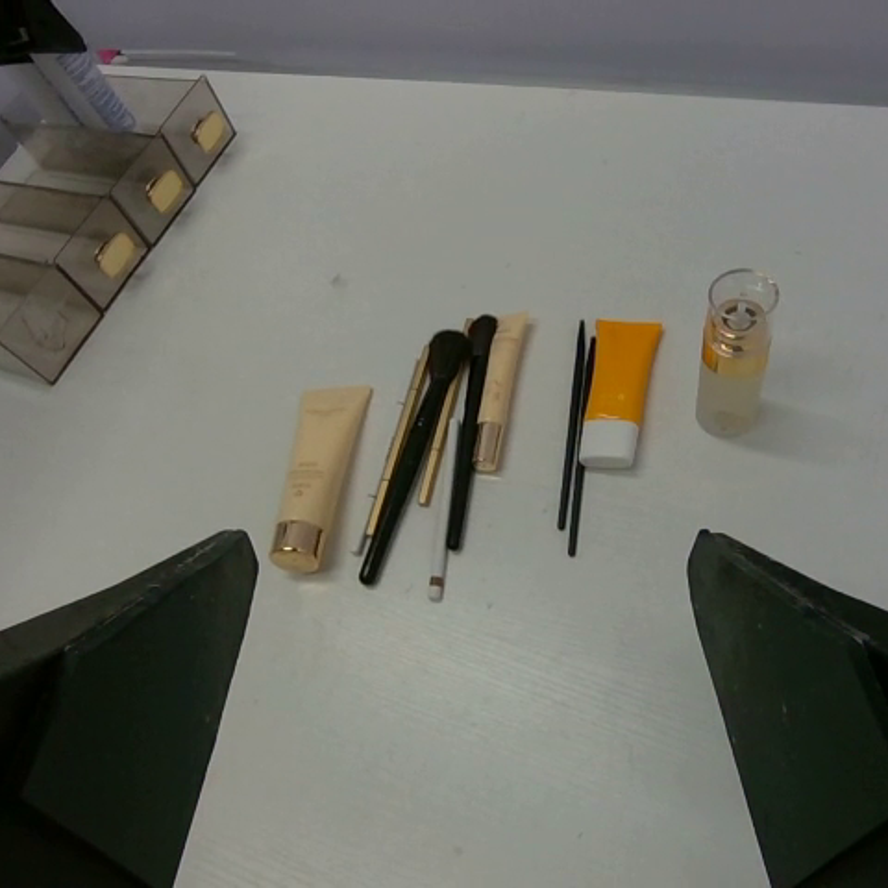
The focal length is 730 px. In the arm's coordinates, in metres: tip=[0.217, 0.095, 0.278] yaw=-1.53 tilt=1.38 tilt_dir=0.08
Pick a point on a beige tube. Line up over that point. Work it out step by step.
Beige tube: at (317, 472)
Going straight down, the gripper lands at: (580, 737)
Error right in the picture ≈ -0.156 m
Error up in the picture ≈ 0.162 m
Picture right, in the arm's axes = (cos(yaw), sin(yaw)) = (cos(-1.53), sin(-1.53)) = (0.041, -0.999)
Picture up, in the arm's axes = (-sin(yaw), cos(yaw)) = (0.999, 0.041)
Move = error right × picture right + error up × picture up = -0.156 × (0.041, -0.999) + 0.162 × (0.999, 0.041) = (0.155, 0.162) m
Target = tip + move = (0.217, 0.095) + (0.155, 0.162) = (0.372, 0.257) m
Length of the move = √(0.155² + 0.162²) = 0.224 m
Already lined up (within 0.02 m)? 0.224 ≥ 0.02, so no
